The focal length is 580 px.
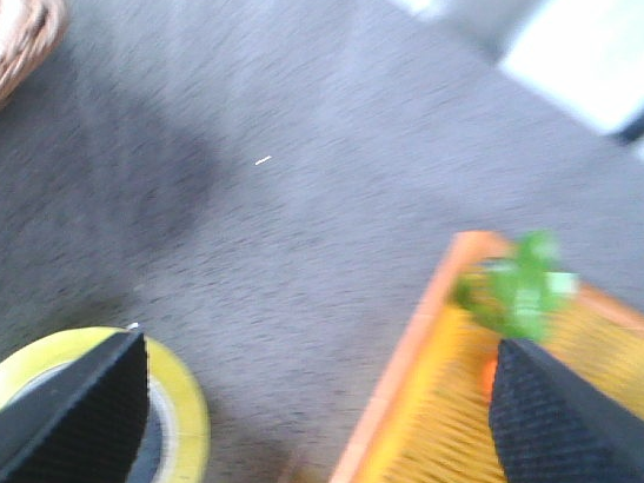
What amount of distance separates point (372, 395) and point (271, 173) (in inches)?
6.22

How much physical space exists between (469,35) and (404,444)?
321 millimetres

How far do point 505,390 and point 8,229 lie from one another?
0.311 m

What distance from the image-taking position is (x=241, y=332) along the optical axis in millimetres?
339

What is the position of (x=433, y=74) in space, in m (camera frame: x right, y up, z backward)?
(0.086, 0.128, -0.446)

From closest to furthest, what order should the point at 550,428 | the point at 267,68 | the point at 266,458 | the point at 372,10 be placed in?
the point at 550,428
the point at 266,458
the point at 267,68
the point at 372,10

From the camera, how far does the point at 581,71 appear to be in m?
0.444

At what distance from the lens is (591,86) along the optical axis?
0.447 m

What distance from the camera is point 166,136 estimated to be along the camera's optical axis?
379 mm

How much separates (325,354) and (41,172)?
20.0 cm

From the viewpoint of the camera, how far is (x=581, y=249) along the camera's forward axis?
414 mm

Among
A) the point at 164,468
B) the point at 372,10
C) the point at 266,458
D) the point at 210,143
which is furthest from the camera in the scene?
the point at 372,10

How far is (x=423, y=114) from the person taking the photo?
0.431 meters

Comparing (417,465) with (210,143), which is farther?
(210,143)

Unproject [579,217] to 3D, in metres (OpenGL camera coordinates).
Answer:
(0.187, 0.018, -0.424)

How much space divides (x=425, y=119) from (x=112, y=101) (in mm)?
219

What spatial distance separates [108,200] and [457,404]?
241 mm

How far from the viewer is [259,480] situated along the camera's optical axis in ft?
1.018

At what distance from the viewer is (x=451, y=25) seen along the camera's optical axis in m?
0.466

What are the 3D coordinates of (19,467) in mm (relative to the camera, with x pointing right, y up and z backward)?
(-35, -26, -68)

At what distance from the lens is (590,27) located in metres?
0.416

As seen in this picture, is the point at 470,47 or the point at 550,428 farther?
the point at 470,47
